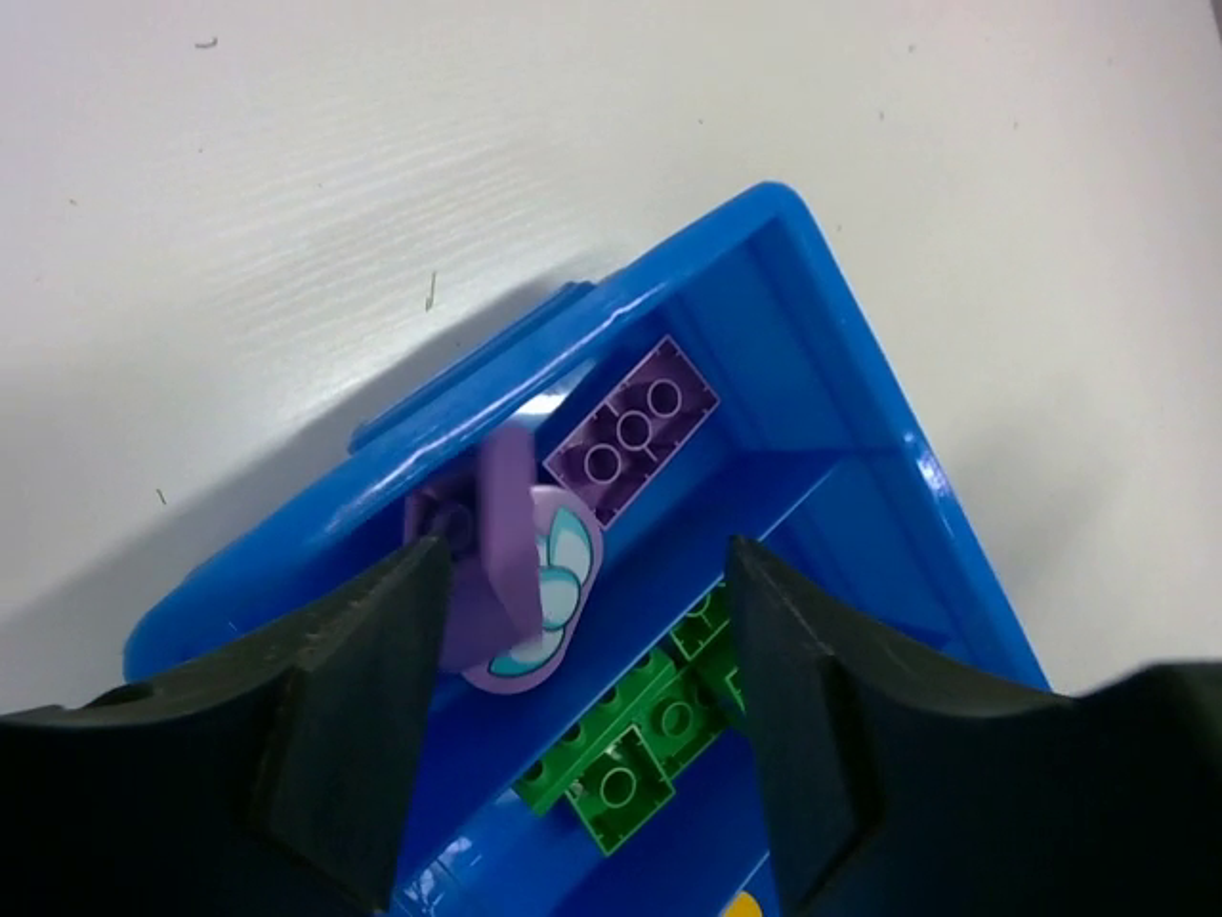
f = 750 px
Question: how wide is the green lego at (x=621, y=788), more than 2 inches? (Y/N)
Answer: N

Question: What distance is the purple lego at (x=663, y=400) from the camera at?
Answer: ~25.9 centimetres

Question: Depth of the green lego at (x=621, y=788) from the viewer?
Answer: ~24.8 centimetres

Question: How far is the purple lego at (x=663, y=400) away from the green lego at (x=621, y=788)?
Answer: ~13.1 centimetres

